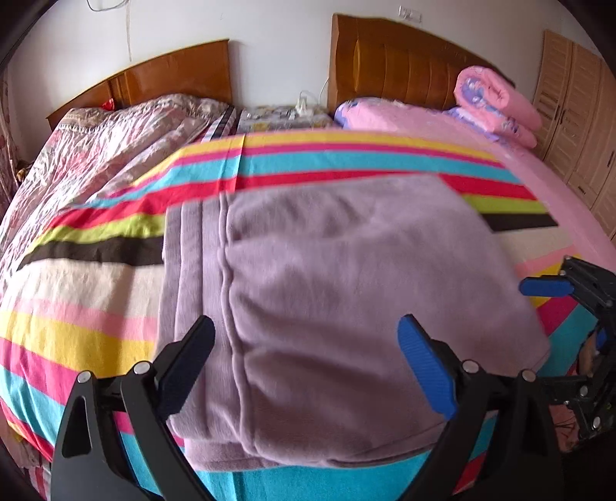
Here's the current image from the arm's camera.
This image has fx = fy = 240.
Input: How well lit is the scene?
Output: The room is brightly and fairly evenly lit, so the colours are easy to make out.
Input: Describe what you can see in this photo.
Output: A folded greyish-purple cloth lies on a brightly striped cover in a bedroom, with black gripper arms reaching in from the lower edge. Behind it are two beds with wooden headboards, one with rumpled patterned bedding and the other with a pink sheet and a rolled-up pink quilt. A small bedside table stands between the beds, and there is a wooden wardrobe on the right.
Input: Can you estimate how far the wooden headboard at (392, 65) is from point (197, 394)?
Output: 1621 mm
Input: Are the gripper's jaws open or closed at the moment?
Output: The gripper is open, with its fingers spread wide apart.
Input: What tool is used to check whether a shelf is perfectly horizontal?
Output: A spirit level
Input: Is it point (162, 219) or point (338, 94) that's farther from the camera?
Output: point (338, 94)
